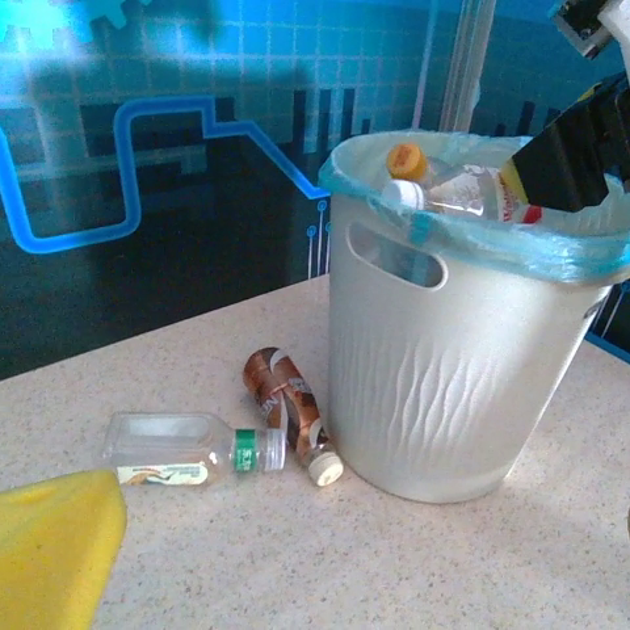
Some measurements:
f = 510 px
**Suppose someone nudged the bottle at column 167, row 449 closer to the gripper. In the camera's view, would it shift left or right?**
right

**Would it be a mistake to describe the bottle at column 167, row 449 as being to the left of the orange cap at column 407, row 163 in this photo?**
no

